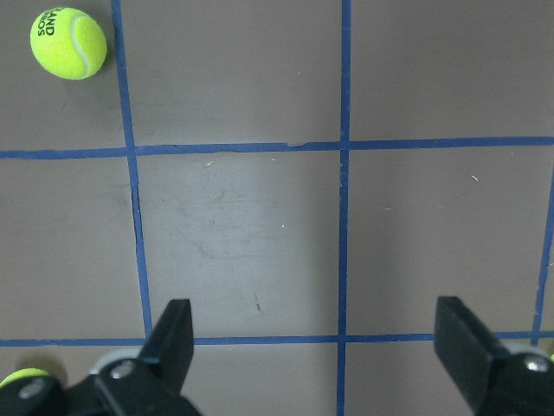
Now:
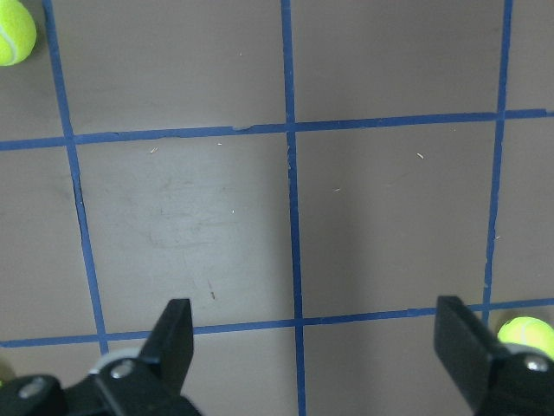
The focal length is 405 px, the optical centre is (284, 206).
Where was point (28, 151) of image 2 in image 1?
[92, 160]
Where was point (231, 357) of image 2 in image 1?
[273, 369]
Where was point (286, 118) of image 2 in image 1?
[341, 136]
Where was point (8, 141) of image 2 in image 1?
[73, 150]
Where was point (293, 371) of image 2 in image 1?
[333, 387]
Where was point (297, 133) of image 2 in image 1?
[351, 152]
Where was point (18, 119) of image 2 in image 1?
[84, 129]
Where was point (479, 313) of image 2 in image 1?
[528, 340]
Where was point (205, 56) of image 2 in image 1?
[264, 74]
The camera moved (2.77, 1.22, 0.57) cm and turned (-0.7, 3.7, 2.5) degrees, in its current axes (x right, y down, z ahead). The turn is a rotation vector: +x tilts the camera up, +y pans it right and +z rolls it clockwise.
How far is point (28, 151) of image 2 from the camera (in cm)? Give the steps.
Same point in image 1: (92, 160)
Lens distortion: small
With the camera's turn undone = (92, 160) rotated by (0.7, -3.7, -2.5) degrees = (57, 163)
Disparity in x = 57 − 28 = 29 px
Pixels from centre = 57 − 284 = -227 px
Depth = (focal length × move right − pixels from centre × move ahead) ÷ disparity = (405 × 2.77 − (-227) × 0.57) ÷ 29 = (1121.85 − (-129.39)) ÷ 29 = 1251.24 ÷ 29 = 43.1 cm
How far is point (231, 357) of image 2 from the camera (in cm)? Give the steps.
Same point in image 1: (273, 369)
Lens distortion: small
With the camera's turn undone = (273, 369) rotated by (0.7, -3.7, -2.5) degrees = (254, 365)
Disparity in x = 254 − 231 = 23 px
Pixels from centre = 254 − 284 = -30 px
Depth = (focal length × move right − pixels from centre × move ahead) ÷ disparity = (405 × 2.77 − (-30) × 0.57) ÷ 23 = (1121.85 − (-17.1)) ÷ 23 = 1138.95 ÷ 23 = 49.5 cm
